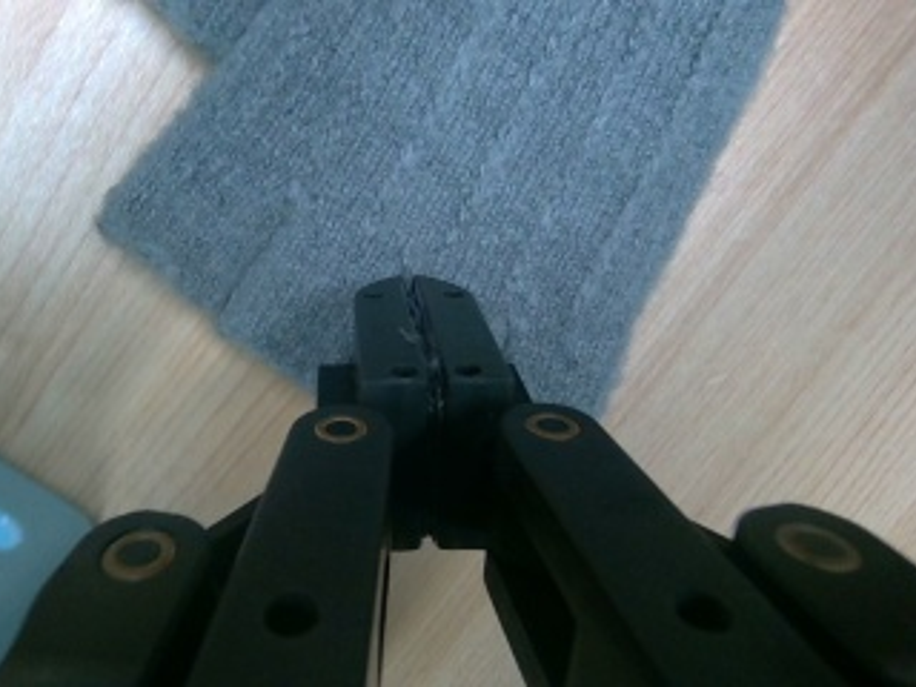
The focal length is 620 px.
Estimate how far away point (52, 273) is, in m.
0.11
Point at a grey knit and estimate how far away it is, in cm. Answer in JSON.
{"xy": [473, 144], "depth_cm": 10.8}
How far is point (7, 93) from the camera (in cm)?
10.3
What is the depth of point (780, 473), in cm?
12.4
